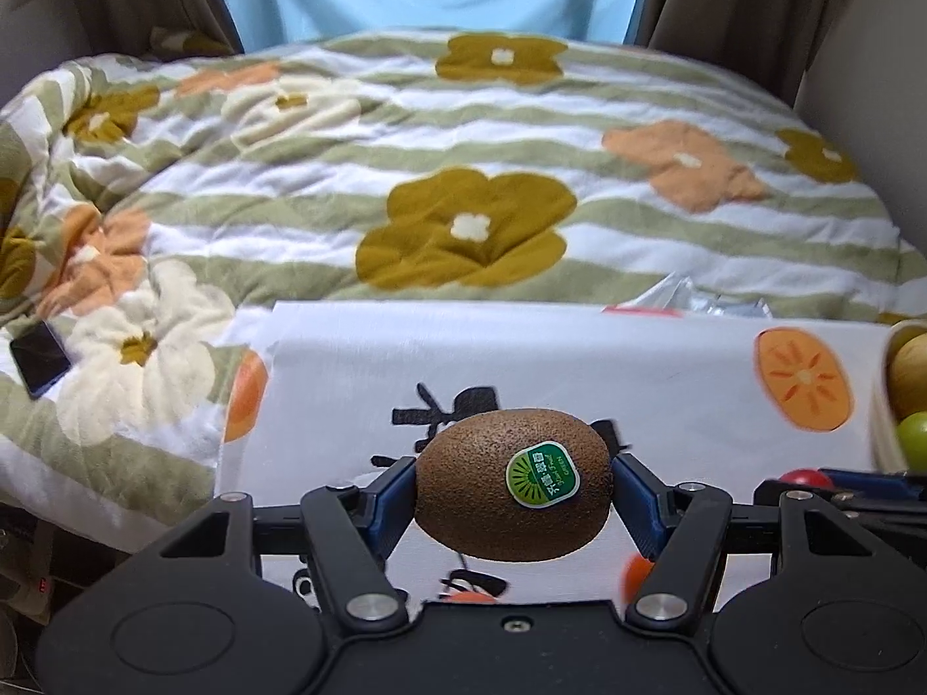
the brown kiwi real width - 5.4 cm
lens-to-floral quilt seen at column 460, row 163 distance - 68.8 cm
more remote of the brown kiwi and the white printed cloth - the white printed cloth
